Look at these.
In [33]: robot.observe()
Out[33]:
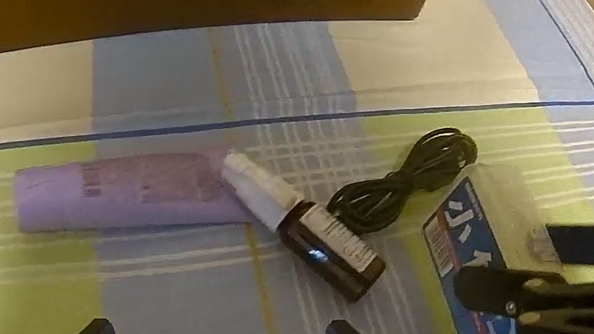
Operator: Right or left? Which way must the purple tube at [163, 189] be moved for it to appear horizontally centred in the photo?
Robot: right
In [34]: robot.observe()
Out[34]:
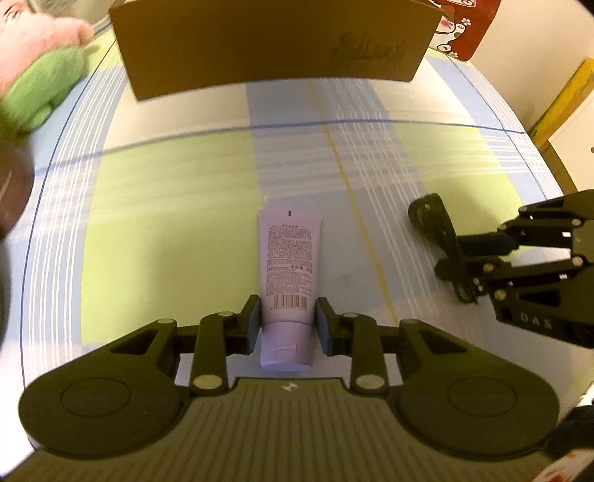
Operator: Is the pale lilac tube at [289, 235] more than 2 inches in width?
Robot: no
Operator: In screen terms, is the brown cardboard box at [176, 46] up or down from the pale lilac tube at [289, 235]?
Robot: up
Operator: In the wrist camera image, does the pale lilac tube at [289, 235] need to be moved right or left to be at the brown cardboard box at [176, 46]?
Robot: left
